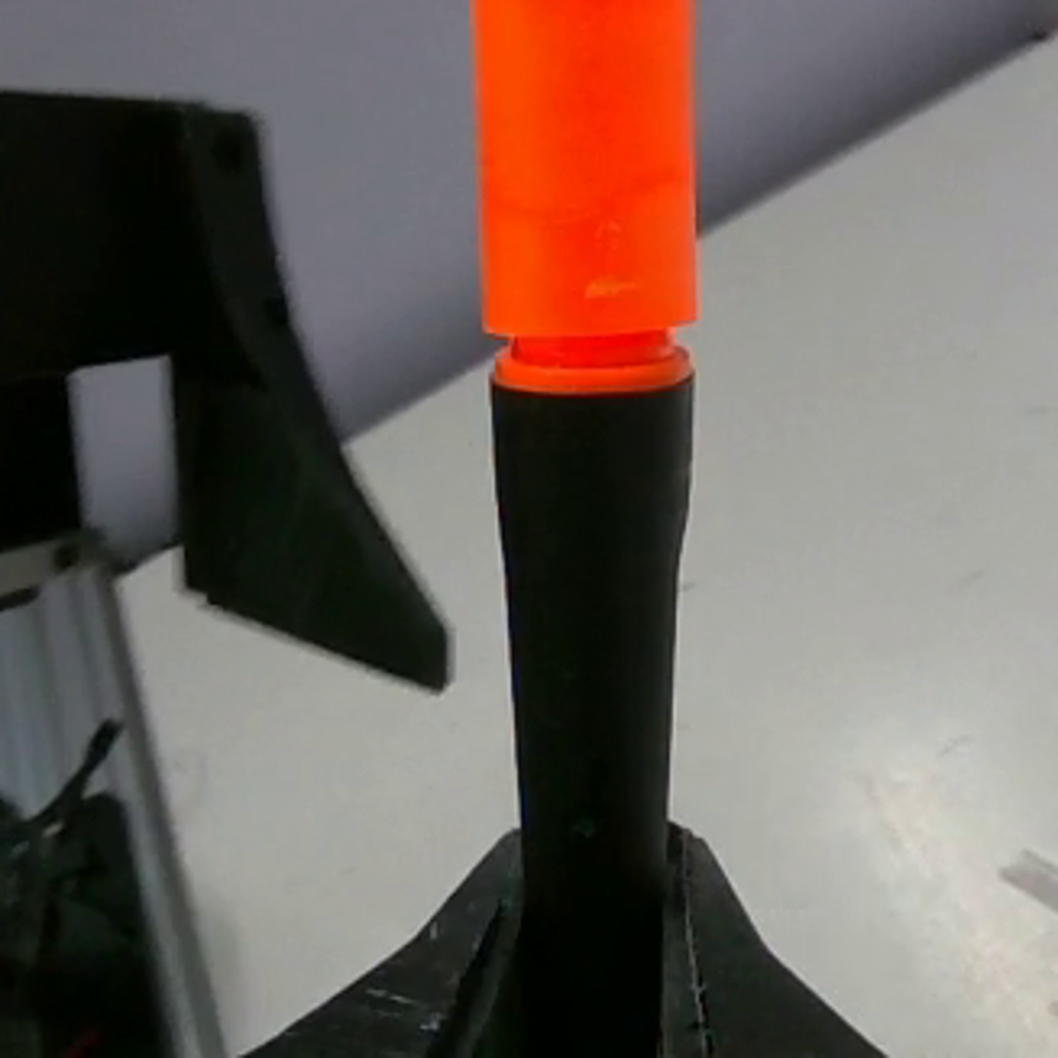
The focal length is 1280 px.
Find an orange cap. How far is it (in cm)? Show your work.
Position in the image: (584, 14)
Edge pixels: (479, 136), (690, 133)
Apparent span = √((690 − 479)² + (136 − 133)²) = 211 px
True span ≈ 1.5 cm
Distance = focal length × true span / apparent span = 1280 × 1.5 / 211 = 9.1 cm
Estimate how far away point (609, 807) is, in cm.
11.2
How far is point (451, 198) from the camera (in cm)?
73.4
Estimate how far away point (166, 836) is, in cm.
70.1
